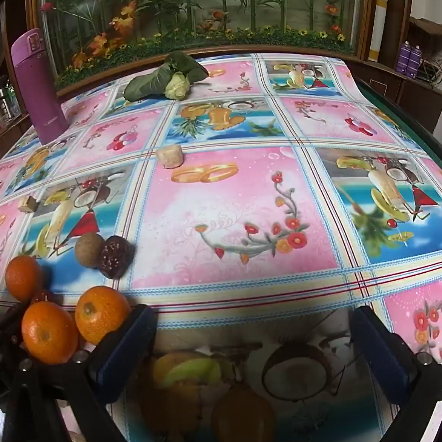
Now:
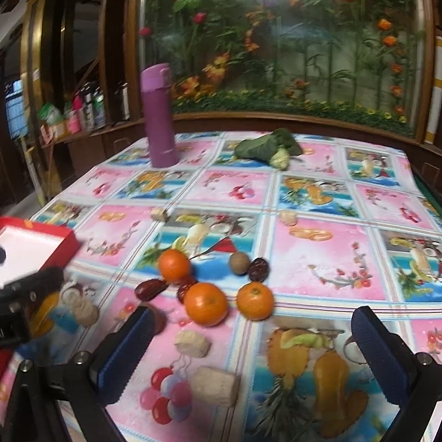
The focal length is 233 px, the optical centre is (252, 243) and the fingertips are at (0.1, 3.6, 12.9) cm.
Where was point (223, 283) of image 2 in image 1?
[79, 287]
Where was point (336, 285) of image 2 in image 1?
[244, 254]
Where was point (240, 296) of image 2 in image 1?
[77, 318]
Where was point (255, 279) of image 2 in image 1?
[107, 274]
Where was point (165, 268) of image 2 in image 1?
[11, 286]
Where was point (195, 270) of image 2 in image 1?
[52, 273]
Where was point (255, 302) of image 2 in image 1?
[93, 326]
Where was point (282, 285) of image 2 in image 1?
[152, 273]
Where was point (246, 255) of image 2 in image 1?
[99, 236]
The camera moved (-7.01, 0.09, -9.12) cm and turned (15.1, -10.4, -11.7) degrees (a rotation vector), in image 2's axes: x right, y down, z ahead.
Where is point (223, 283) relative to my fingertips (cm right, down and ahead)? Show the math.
Match in image 1: (79, 287)
Lens distortion: too large to triangulate
Depth ≈ 22.1 cm
Right of the camera = (x − centre x) × depth ÷ focal length = (223 − 252) × 22.1 ÷ 233 = -2.8 cm
Down from the camera = (y − centre y) × depth ÷ focal length = (283 − 243) × 22.1 ÷ 233 = 3.8 cm
Offset = (right, down, depth) − fingertips = (-2.8, 3.8, 22.1) − (0.1, 3.6, 12.9) = (-2.9, 0.2, 9.2) cm
Between the fingers? no
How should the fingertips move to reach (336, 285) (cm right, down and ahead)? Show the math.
Match in image 1: (244, 254)
Lens distortion: too large to triangulate
Depth ≈ 22.0 cm
Right of the camera ≈ 8.5 cm
Down from the camera ≈ 4.2 cm
Offset = (right, down, depth) − fingertips = (8.5, 4.2, 22.0) − (0.1, 3.6, 12.9) = (8.4, 0.6, 9.1) cm
Between the fingers? no
